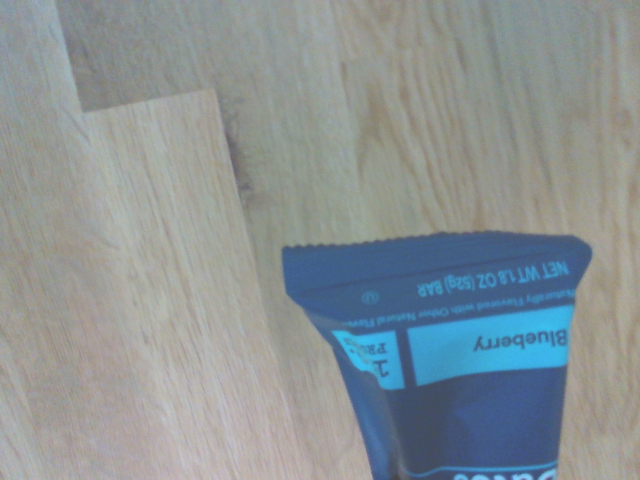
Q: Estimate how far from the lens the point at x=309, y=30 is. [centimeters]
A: 24.0
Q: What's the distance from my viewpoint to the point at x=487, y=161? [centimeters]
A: 25.6
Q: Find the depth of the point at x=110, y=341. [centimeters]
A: 24.8
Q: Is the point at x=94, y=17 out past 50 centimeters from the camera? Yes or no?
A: No.
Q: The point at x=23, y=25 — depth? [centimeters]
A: 22.7
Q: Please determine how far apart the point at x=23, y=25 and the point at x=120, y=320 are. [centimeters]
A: 11.8
